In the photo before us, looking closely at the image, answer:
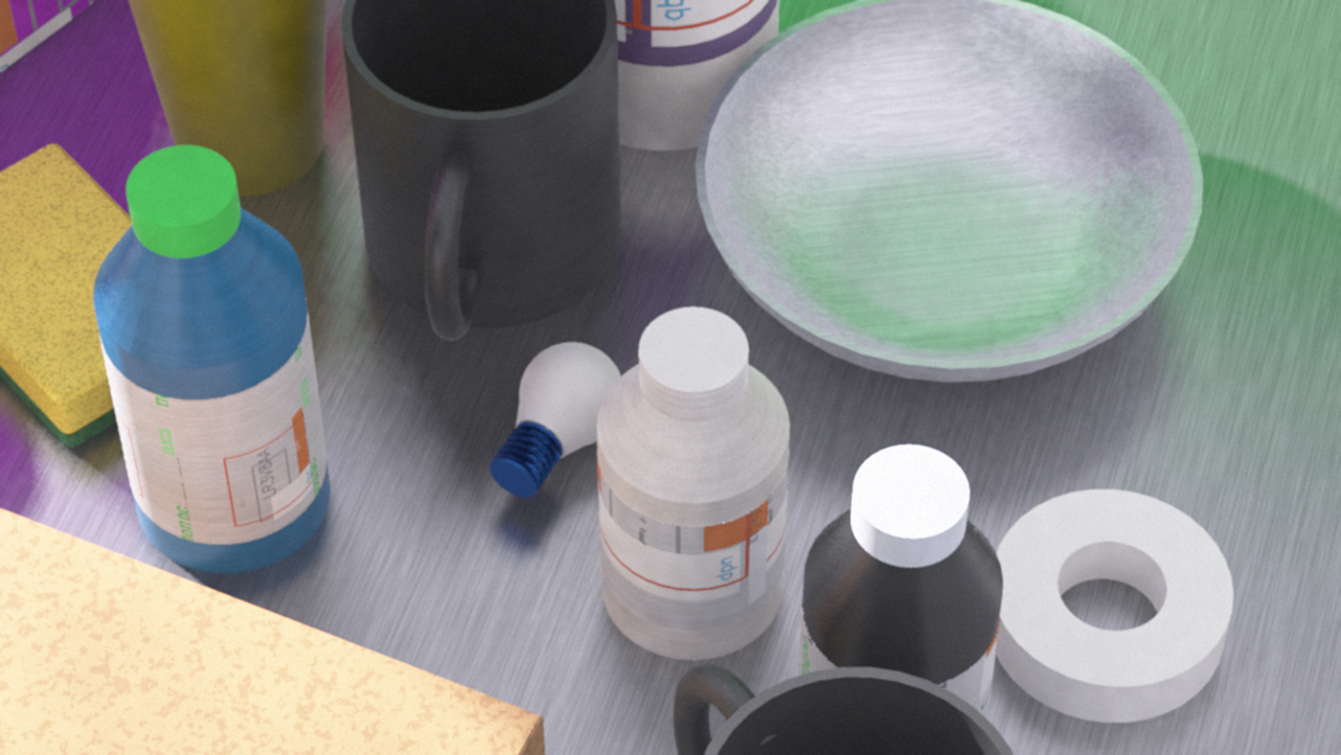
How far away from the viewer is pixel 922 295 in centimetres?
109.6

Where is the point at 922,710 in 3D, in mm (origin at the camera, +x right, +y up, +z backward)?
(65, -85, -882)

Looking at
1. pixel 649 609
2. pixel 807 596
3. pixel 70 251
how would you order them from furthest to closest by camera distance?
pixel 70 251 → pixel 649 609 → pixel 807 596

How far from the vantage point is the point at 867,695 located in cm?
88.4

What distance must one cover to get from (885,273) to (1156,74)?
132 millimetres

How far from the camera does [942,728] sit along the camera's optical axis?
34.78 inches

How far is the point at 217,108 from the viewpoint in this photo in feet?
3.574

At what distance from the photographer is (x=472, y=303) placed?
106.6 cm

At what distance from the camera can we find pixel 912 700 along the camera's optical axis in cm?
88.1

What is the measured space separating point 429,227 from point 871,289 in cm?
15.8

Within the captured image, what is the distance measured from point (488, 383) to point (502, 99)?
0.344 feet

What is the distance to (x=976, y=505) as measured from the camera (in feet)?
3.443

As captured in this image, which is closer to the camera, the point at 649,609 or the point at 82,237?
the point at 649,609

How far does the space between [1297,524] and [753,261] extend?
0.617 feet

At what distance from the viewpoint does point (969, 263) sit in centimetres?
110.5

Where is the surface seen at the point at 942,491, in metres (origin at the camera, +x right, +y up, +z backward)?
(0.070, -0.029, -0.892)

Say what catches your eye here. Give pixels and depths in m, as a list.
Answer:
- bottle (212, 370): 0.959 m

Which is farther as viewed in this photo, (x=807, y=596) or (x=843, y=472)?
(x=843, y=472)
